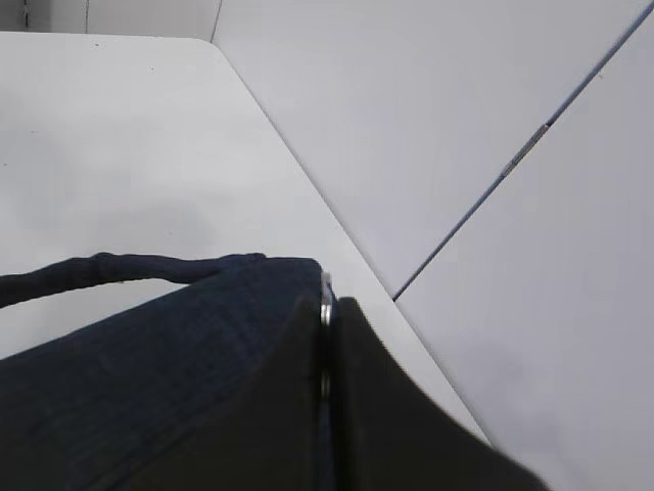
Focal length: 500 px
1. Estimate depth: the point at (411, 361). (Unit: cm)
42.2 cm.
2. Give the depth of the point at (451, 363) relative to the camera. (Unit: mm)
419 mm.
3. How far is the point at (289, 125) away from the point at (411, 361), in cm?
27.4 cm.
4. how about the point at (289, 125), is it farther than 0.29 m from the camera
Yep.
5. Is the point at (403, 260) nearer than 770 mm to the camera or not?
Yep.
